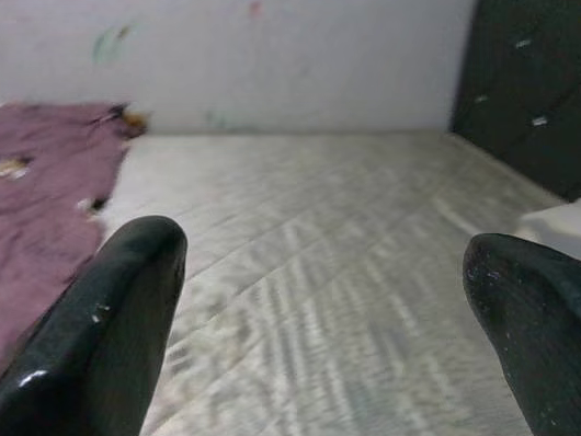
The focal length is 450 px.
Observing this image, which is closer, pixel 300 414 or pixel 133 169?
pixel 300 414

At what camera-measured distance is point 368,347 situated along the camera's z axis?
62.6 cm

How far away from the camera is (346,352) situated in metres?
0.617

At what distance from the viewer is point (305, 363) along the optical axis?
596mm

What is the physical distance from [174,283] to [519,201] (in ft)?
3.816

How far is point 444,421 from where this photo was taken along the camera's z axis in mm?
524

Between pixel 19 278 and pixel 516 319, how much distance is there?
77.8cm

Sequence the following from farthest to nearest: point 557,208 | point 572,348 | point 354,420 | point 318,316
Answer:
point 557,208
point 318,316
point 354,420
point 572,348

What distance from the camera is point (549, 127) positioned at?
1.109 meters

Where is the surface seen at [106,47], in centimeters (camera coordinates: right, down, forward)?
(-52.3, -48.6, 128.0)

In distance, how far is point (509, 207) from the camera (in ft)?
3.471

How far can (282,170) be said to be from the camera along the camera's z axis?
1189 mm

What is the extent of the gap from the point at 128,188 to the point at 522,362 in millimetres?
1055

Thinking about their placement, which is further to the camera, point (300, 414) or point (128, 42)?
point (128, 42)

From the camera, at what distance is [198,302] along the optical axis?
27.49 inches

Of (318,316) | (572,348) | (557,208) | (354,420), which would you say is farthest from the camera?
(557,208)

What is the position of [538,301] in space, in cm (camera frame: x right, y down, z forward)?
(4.2, 1.4, 7.4)

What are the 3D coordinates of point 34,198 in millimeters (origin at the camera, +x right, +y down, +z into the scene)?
(-531, -40, 938)

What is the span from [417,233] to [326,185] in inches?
11.05

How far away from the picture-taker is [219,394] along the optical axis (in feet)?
1.790

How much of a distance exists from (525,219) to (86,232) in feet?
2.736

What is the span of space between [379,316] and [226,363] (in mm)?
244

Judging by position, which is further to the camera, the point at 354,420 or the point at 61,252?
the point at 61,252
